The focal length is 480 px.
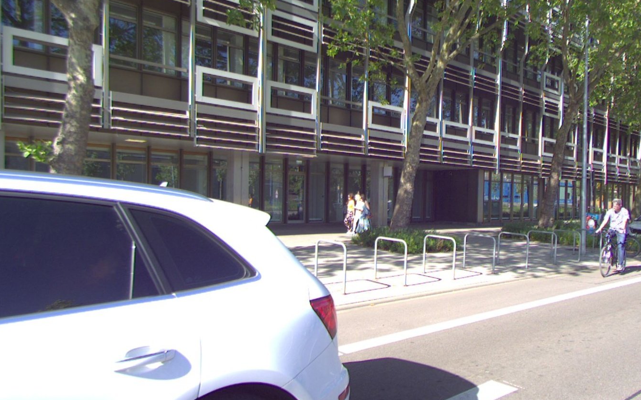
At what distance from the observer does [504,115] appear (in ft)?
93.0

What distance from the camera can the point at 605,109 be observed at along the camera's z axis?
1348 inches

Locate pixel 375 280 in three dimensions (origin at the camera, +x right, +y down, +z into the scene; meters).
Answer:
(1.09, 1.53, 9.23)

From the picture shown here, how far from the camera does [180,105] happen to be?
50.3 ft

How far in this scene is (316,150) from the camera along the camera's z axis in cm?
1973

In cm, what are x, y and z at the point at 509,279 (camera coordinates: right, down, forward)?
(406, 165, 990)

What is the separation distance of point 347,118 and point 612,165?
85.5 feet

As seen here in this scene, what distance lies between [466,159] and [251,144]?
1319 centimetres

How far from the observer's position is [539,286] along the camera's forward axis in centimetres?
884

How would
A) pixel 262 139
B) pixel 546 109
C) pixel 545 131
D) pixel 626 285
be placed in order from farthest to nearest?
1. pixel 545 131
2. pixel 546 109
3. pixel 262 139
4. pixel 626 285

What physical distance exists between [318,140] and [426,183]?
12.0 metres

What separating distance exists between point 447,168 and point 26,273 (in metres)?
27.4

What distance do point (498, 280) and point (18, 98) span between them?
13.3m

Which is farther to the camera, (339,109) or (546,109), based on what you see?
(546,109)

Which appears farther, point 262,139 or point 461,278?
point 262,139

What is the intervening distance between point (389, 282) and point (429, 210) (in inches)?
826

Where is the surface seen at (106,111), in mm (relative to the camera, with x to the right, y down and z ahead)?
(-6367, -2546, 14850)

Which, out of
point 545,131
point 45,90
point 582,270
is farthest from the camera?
point 545,131

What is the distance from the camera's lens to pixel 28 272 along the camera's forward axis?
114 inches

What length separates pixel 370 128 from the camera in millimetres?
20105

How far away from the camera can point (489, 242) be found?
1720 centimetres

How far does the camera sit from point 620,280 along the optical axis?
380 inches

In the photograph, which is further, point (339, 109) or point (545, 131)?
point (545, 131)
